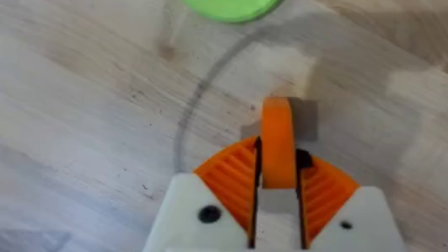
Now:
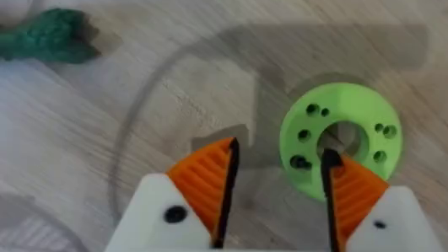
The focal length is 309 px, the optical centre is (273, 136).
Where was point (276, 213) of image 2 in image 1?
[197, 56]
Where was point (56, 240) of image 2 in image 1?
[18, 120]
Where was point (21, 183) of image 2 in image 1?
out of view
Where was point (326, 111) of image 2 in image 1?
out of view
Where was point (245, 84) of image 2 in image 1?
out of view
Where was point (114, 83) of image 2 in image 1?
out of view
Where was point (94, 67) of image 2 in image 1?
out of view
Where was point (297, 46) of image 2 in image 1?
out of view
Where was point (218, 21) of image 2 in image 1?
out of view
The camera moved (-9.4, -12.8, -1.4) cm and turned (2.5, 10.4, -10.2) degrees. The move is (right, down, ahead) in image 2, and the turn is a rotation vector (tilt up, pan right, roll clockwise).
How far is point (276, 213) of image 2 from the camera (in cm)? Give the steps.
In image 1: (197, 56)
Lens distortion: small
Without the rotation = (197, 56) rotated by (-2.5, -10.4, 10.2) degrees = (151, 48)
Disparity in y = 48 - 213 = -165 px
Pixels from centre = 48 - 136 = -88 px
Depth = (focal length * move down - pixels from centre * move ahead) / disparity = (309 * (-12.8) - (-88) * (-1.4)) / (-165) = (-3955.2 - 123.2) / (-165) = -4078.4 / (-165) = 24.7 cm
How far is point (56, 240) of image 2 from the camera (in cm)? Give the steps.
In image 1: (18, 120)
Lens distortion: small
Without the rotation = (18, 120) rotated by (-2.5, -10.4, 10.2) degrees = (-85, 73)
Disparity in y = 73 - 240 = -167 px
Pixels from centre = 73 - 136 = -63 px
Depth = (focal length * move down - pixels from centre * move ahead) / disparity = (309 * (-12.8) - (-63) * (-1.4)) / (-167) = (-3955.2 - 88.2) / (-167) = -4043.4 / (-167) = 24.2 cm
